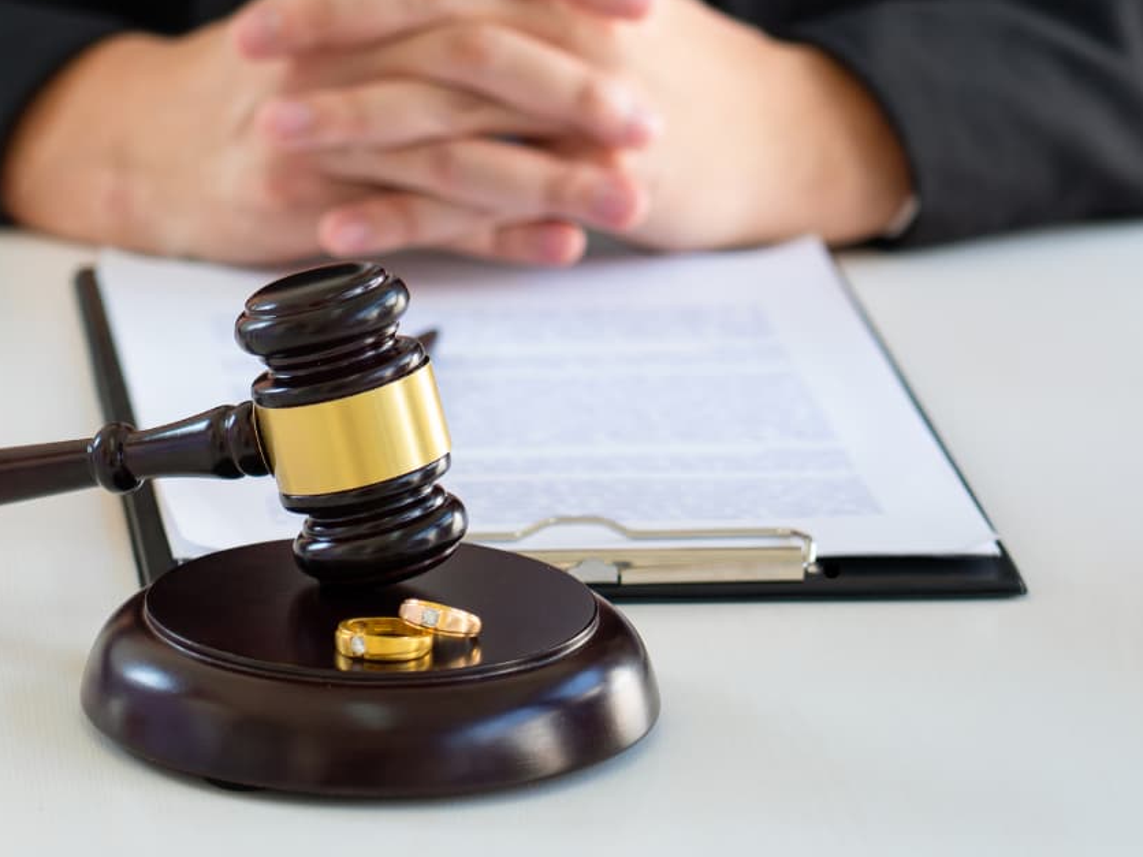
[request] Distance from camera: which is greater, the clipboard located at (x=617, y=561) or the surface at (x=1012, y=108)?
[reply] The surface at (x=1012, y=108).
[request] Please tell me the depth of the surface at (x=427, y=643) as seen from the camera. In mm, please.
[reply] 710 millimeters.
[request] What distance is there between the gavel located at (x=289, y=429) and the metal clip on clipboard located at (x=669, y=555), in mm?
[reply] 130 millimeters.
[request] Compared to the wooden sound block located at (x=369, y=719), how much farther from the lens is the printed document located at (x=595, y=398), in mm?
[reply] 259 millimeters.
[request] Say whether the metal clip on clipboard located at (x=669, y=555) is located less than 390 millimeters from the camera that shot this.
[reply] No.
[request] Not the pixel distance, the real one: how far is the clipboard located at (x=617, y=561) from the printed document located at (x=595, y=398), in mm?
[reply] 146 millimeters.
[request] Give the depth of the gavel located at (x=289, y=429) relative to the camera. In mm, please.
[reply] 728 millimeters.
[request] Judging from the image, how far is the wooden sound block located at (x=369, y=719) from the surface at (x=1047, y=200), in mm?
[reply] 572 millimeters.
